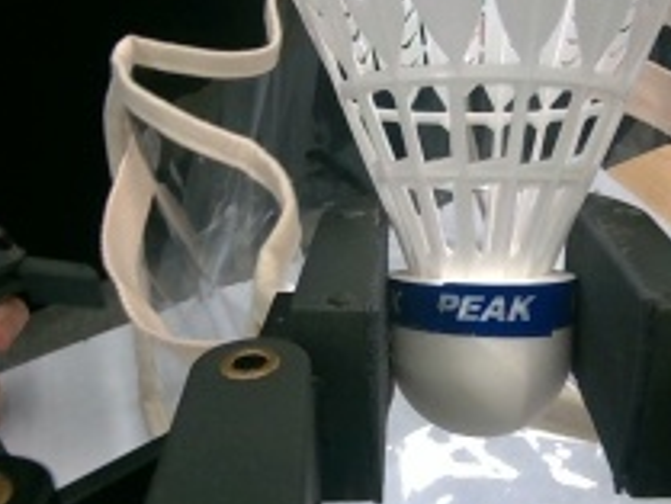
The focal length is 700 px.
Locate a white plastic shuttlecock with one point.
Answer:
(483, 126)

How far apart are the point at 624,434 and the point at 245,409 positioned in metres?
0.044

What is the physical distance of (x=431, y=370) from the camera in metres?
0.092

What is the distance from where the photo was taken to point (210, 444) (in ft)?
0.210

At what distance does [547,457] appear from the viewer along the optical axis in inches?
13.37

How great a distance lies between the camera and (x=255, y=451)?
0.207ft

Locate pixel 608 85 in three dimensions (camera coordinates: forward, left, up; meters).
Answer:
(0.080, -0.033, 0.020)

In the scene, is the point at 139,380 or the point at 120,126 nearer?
the point at 120,126

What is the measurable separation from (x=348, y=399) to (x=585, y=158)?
4.2 centimetres

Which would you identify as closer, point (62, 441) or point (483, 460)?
point (483, 460)

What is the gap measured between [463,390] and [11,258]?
1.073ft

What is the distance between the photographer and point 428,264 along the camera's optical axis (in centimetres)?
9.3

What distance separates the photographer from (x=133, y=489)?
2.93 inches

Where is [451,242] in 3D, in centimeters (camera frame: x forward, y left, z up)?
(9.3, -1.6, 0.1)

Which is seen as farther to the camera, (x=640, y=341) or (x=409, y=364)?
(x=409, y=364)

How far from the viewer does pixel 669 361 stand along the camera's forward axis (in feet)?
0.241

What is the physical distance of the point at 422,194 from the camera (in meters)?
0.089
